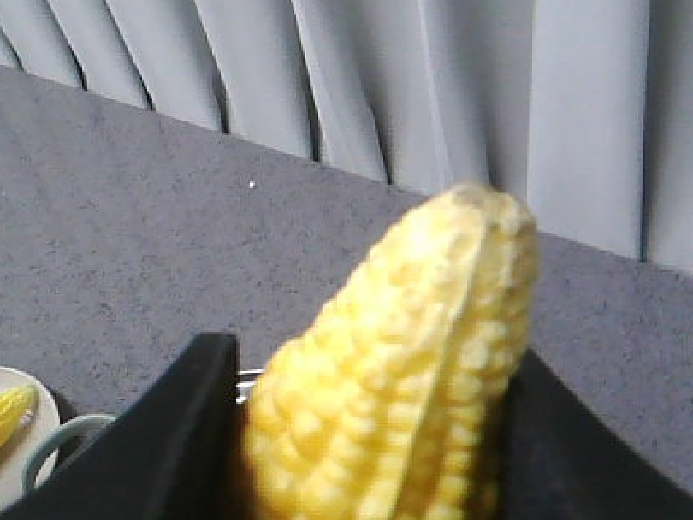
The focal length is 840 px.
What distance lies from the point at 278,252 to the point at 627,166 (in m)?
0.32

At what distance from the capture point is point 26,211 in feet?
2.96

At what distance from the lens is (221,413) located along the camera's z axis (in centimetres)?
10.5

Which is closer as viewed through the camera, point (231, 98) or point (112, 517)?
point (112, 517)

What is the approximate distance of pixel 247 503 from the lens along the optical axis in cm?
10.1

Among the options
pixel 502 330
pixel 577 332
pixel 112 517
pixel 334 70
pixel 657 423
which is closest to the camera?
pixel 112 517

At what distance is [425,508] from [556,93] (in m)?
0.55

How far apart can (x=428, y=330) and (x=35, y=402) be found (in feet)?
2.11

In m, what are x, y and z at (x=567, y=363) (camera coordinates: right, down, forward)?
(0.163, 0.076, 0.635)

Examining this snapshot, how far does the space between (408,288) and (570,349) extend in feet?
1.89

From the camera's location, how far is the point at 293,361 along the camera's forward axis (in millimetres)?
103

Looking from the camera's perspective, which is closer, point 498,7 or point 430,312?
point 430,312

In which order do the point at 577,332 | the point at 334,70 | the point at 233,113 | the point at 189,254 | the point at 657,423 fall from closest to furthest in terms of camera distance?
the point at 657,423, the point at 577,332, the point at 334,70, the point at 189,254, the point at 233,113

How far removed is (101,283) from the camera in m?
0.80

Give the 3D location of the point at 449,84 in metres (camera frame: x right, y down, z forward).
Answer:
(0.080, -0.136, 0.646)

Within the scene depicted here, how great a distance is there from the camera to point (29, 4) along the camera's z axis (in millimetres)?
974

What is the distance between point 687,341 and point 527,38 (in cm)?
25.1

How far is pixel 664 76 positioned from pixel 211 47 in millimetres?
451

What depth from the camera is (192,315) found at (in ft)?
2.45

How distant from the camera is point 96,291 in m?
0.80

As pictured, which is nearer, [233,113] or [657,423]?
[657,423]

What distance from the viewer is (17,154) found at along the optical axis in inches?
38.70

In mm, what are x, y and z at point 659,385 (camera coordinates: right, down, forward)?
(220, 88, 604)
